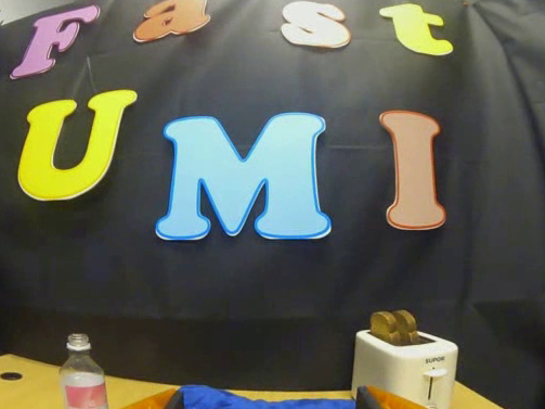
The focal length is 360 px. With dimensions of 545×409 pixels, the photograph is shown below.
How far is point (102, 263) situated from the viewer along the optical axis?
2.204 feet

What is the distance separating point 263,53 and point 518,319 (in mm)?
936

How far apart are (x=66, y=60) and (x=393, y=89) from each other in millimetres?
931

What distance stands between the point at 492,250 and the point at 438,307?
0.196 metres

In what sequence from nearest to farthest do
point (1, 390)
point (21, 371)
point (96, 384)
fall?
1. point (96, 384)
2. point (1, 390)
3. point (21, 371)

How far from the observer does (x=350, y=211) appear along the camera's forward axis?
69.9 centimetres

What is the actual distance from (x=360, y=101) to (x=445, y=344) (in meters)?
0.622

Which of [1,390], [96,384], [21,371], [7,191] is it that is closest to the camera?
[96,384]

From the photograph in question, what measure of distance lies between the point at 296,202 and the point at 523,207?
0.526 meters

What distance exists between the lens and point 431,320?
64.8 cm

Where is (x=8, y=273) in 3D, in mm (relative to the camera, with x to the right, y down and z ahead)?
(-659, 169, 656)

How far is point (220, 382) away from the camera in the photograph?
0.619m

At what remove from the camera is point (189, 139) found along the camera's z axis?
2.449ft

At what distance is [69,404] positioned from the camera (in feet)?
0.976

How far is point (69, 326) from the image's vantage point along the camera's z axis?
0.641 m

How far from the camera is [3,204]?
68.9cm

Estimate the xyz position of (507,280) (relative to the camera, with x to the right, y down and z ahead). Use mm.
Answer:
(518, 169, 611)

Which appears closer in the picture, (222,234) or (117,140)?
(222,234)

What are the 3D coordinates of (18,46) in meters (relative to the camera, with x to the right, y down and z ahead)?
(-0.838, -0.652, 0.809)

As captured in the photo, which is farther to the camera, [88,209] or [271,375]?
[88,209]

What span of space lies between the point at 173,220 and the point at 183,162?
0.148 meters

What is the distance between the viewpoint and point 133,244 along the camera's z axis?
2.237 ft

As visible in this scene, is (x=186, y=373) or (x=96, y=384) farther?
(x=186, y=373)
